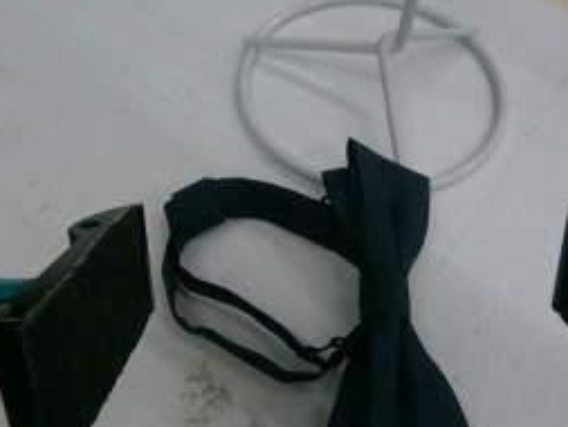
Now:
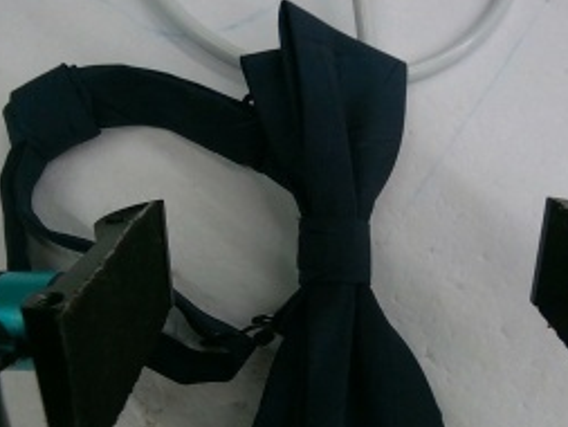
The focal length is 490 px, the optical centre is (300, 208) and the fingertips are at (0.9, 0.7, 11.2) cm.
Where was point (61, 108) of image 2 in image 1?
[203, 203]
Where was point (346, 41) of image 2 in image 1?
[388, 163]
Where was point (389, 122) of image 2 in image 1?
[419, 214]
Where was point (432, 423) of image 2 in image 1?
[459, 423]
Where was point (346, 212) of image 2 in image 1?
[392, 268]
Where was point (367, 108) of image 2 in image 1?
[403, 205]
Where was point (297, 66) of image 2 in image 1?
[359, 178]
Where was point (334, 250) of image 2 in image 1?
[386, 295]
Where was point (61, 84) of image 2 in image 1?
[204, 188]
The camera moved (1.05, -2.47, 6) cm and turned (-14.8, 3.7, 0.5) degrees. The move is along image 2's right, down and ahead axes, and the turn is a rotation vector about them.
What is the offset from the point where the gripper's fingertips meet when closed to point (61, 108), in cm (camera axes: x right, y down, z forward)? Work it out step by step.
Match in image 1: (203, 203)
Lens distortion: small
Corrected for the turn = (203, 203) rotated by (14.8, -3.7, -0.5) degrees = (165, 73)
Disparity in x = 165 - 61 = 104 px
Pixels from centre = 165 - 300 = -135 px
Depth = (focal length * move right - pixels from centre * move ahead) / disparity = (490 * 1.05 - (-135) * 6) / 104 = (514.5 - (-810)) / 104 = 1324.5 / 104 = 12.7 cm
Right of the camera = (x - centre x) * depth / focal length = (61 - 300) * 12.7 / 490 = -6.2 cm
Down from the camera = (y - centre y) * depth / focal length = (108 - 208) * 12.7 / 490 = -2.6 cm
From the fingertips = (right, down, depth) - fingertips = (-6.2, -2.6, 12.7) - (0.9, 0.7, 11.2) = (-7.1, -3.3, 1.5) cm
Between the fingers? no
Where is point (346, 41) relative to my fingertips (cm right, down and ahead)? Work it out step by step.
Match in image 1: (388, 163)
Lens distortion: small
Corrected for the turn = (388, 163) rotated by (14.8, -3.7, -0.5) degrees = (359, 30)
Disparity in x = 359 - 346 = 13 px
Pixels from centre = 359 - 300 = 59 px
Depth = (focal length * move right - pixels from centre * move ahead) / disparity = (490 * 1.05 - 59 * 6) / 13 = (514.5 - 354) / 13 = 160.5 / 13 = 12.3 cm
Right of the camera = (x - centre x) * depth / focal length = (346 - 300) * 12.3 / 490 = 1.2 cm
Down from the camera = (y - centre y) * depth / focal length = (41 - 208) * 12.3 / 490 = -4.2 cm
From the fingertips = (right, down, depth) - fingertips = (1.2, -4.2, 12.3) - (0.9, 0.7, 11.2) = (0.3, -4.9, 1.1) cm
Between the fingers? no
